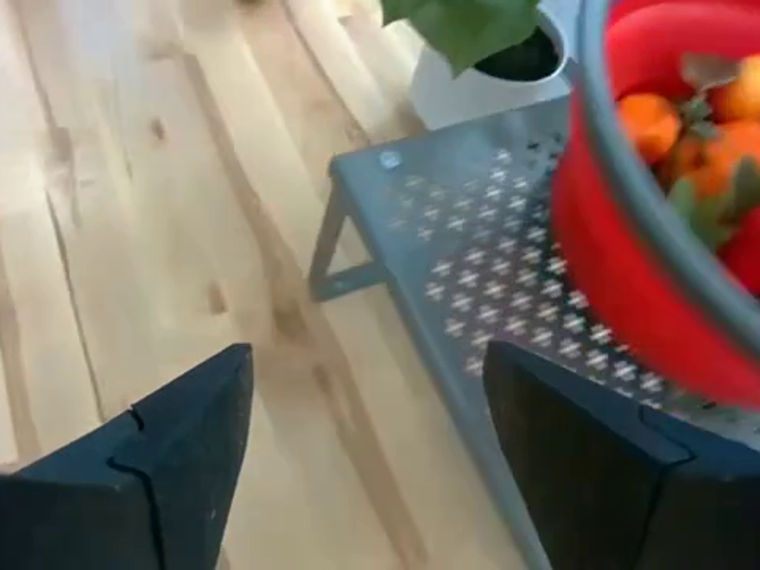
Q1. Looking at a transparency of this image from its reverse side, is the red bowl at <615, 246> to the left or right?
(A) right (B) left
A1. (B)

Q2. If this photo were printed on thin paper, held up to a light and viewed from the back, on which side would the red bowl at <615, 246> be: right or left?
(A) right (B) left
A2. (B)

